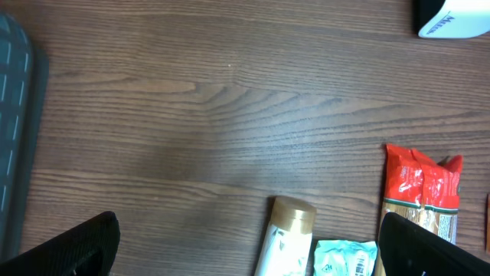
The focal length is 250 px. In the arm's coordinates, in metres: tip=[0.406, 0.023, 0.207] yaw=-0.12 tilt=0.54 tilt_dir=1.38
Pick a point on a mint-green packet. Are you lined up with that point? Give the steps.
Mint-green packet: at (344, 257)
Where the gripper would land: (237, 180)
Offset right in the picture ≈ 0.124 m
Offset up in the picture ≈ -0.085 m
Picture right, in the arm's axes = (cos(yaw), sin(yaw)) = (cos(-0.12), sin(-0.12)) = (0.993, -0.120)
Picture up, in the arm's axes = (-sin(yaw), cos(yaw)) = (0.120, 0.993)
Move = offset right · picture right + offset up · picture up = 0.124 · (0.993, -0.120) + (-0.085) · (0.120, 0.993) = (0.113, -0.099) m
New position = tip + move = (0.406, 0.023) + (0.113, -0.099) = (0.519, -0.076) m
Distance to move = √(0.113² + (-0.099)²) = 0.150 m
Lined up (within 0.02 m)? 0.150 ≥ 0.02, so no
